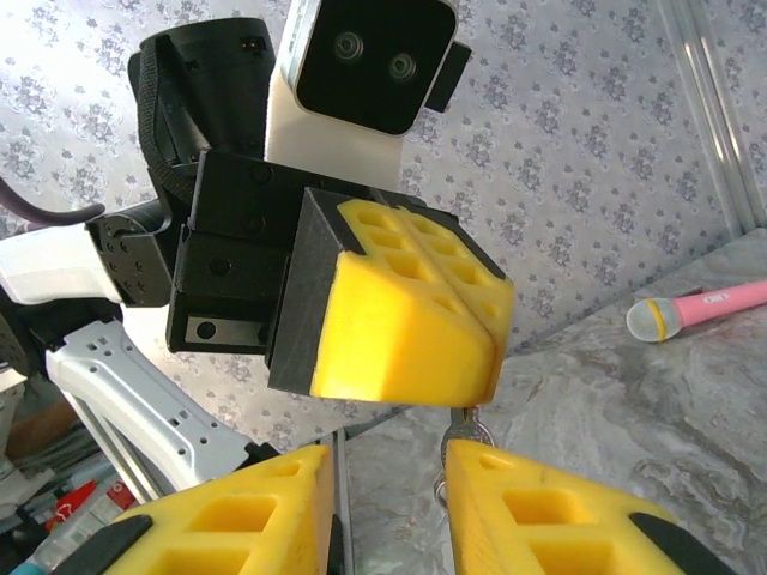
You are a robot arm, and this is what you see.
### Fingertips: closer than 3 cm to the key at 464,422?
yes

